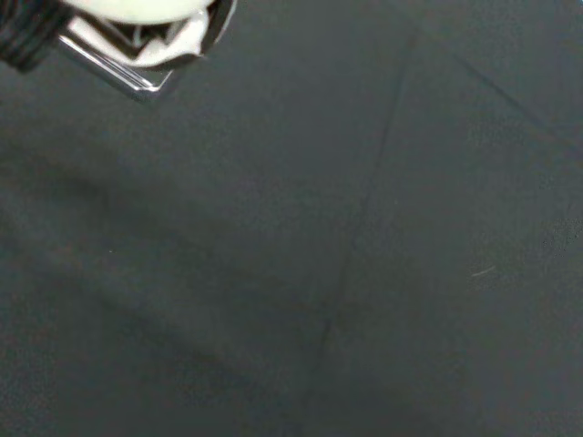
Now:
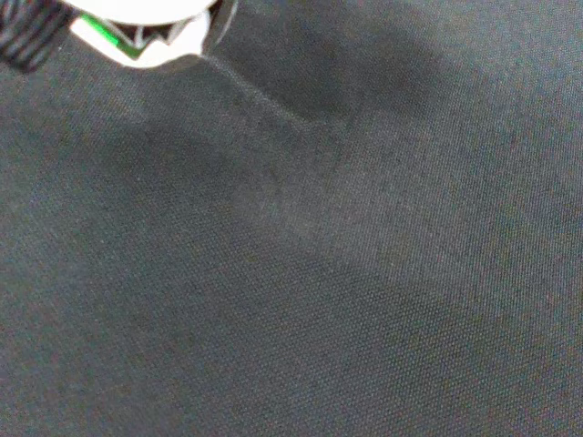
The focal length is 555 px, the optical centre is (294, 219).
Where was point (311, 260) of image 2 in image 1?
[203, 351]
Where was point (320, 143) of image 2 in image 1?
[213, 301]
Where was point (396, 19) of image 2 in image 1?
[254, 246]
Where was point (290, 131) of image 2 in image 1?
[202, 294]
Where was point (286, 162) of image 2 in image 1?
[198, 308]
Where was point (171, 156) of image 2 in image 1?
[153, 301]
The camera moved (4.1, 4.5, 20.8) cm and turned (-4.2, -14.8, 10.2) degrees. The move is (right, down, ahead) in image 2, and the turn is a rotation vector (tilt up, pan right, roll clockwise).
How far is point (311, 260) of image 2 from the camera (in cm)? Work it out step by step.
Same point in image 1: (203, 351)
Lens distortion: small
Corrected for the turn = (203, 351) rotated by (4.2, 14.8, -10.2) degrees = (368, 309)
Disparity in x = 368 − 311 = 57 px
Pixels from centre = 368 − 294 = 74 px
Depth = (focal length × move right − pixels from centre × move ahead) / disparity = (555 × 4.1 − 74 × 20.8) / 57 = (2275.5 − 1539.2) / 57 = 736.3 / 57 = 12.9 cm
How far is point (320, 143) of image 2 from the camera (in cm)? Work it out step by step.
Same point in image 1: (213, 301)
Lens distortion: small
Corrected for the turn = (213, 301) rotated by (4.2, 14.8, -10.2) degrees = (369, 260)
Disparity in y = 260 − 143 = 117 px
Pixels from centre = 260 − 219 = 41 px
Depth = (focal length × move down − pixels from centre × move ahead) / disparity = (555 × 4.5 − 41 × 20.8) / 117 = (2497.5 − 852.8) / 117 = 1644.7 / 117 = 14.1 cm
